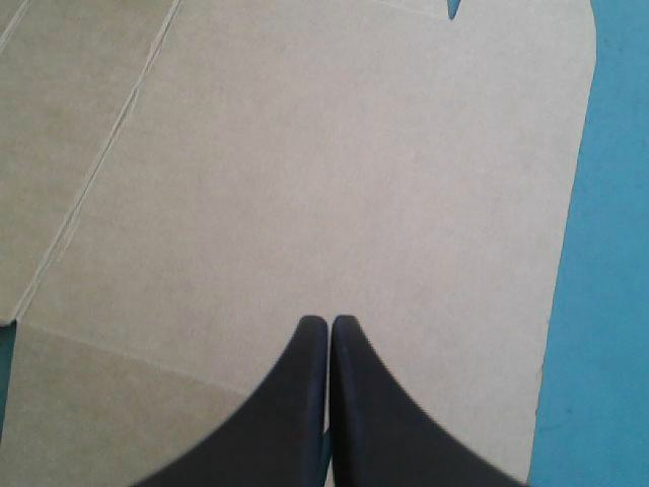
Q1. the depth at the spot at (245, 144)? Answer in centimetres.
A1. 31.1cm

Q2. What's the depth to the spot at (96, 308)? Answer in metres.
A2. 0.276m

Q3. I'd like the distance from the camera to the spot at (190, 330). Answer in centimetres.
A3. 27.5cm

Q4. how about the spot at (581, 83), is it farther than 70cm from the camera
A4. No

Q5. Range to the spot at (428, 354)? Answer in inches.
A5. 10.9in

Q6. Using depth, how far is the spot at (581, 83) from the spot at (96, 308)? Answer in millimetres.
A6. 330mm

